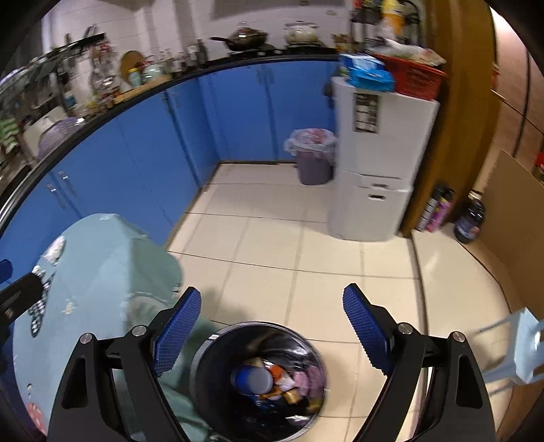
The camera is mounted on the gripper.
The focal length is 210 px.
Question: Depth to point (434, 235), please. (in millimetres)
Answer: 856 mm

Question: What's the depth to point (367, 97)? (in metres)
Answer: 0.468 m

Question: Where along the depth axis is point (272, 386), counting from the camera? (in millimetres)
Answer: 409 mm

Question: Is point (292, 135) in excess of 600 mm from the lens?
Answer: yep

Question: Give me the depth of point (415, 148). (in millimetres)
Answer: 558 mm

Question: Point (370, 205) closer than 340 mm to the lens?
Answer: nope

